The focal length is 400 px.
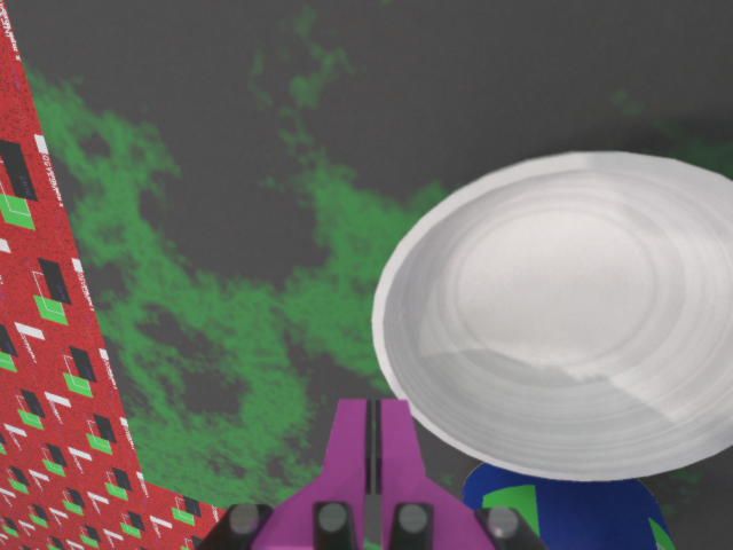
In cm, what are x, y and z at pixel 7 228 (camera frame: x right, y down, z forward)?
(-108.1, -14.0, 120.7)

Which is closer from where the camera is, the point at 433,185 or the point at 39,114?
the point at 433,185

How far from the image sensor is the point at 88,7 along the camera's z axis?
11.9cm

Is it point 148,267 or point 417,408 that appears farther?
point 148,267

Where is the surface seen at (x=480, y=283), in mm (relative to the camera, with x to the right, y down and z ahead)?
(35, 3, 124)

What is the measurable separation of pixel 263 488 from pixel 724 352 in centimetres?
21.7

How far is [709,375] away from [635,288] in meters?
0.027

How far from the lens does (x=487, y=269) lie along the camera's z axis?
0.399 ft

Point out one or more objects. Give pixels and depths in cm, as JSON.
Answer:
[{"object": "bowl", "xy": [568, 316], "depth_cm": 12.2}]

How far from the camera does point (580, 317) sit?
0.397 feet

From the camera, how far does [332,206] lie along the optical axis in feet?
0.425

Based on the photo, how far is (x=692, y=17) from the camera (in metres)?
0.086

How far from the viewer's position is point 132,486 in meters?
1.833

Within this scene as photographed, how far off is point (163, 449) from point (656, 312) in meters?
0.250

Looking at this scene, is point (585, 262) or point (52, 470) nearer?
point (585, 262)

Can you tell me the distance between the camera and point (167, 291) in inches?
6.63

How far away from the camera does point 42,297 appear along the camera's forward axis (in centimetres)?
132.4

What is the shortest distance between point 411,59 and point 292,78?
3.4cm
